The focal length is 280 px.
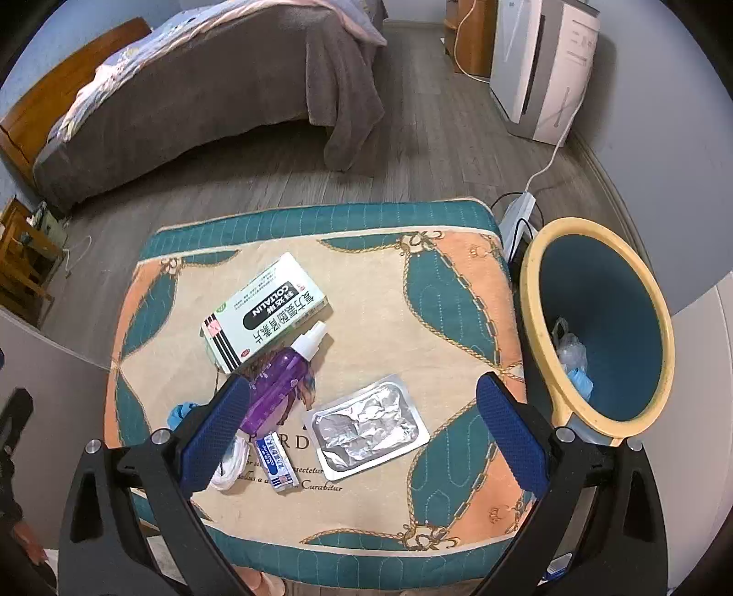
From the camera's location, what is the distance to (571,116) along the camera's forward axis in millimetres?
600

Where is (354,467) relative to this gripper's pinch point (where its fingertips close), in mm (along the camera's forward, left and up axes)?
(84, 8, -108)

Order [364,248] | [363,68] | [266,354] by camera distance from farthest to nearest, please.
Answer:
[363,68] → [364,248] → [266,354]

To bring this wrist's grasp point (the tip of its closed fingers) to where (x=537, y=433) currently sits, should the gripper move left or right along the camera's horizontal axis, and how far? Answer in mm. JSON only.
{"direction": "right", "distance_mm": 51}

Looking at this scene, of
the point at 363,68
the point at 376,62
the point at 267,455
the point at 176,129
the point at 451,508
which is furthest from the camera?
the point at 376,62

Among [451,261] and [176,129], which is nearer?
[451,261]

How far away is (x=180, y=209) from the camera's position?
737 millimetres

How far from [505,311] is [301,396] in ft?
0.702

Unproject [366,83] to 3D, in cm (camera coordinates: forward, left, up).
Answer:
(60.4, -1.1, 59.3)

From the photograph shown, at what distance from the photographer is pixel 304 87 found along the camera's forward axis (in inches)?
20.53

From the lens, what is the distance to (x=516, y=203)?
0.556m

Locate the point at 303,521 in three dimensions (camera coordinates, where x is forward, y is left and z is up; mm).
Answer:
(193, 54, -200)

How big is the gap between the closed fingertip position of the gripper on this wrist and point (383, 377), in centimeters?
12.4

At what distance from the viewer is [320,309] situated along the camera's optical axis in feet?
0.921

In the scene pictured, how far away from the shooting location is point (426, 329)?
26.0 cm

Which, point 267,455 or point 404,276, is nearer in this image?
point 267,455

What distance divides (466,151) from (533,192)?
0.764 feet

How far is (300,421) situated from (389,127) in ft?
2.939

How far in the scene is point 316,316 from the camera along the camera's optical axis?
0.282 metres

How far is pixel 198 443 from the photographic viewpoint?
2.52 inches

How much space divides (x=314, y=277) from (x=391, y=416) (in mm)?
163

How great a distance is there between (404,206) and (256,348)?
22.4cm

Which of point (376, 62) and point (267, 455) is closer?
point (267, 455)

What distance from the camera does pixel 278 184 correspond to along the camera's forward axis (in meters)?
0.719

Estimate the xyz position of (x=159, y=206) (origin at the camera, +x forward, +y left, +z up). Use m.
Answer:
(0.766, 0.718, 0.332)

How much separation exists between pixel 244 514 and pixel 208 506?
0.046m

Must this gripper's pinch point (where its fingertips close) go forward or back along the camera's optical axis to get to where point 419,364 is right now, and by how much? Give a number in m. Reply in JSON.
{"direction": "forward", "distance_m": 0.118}
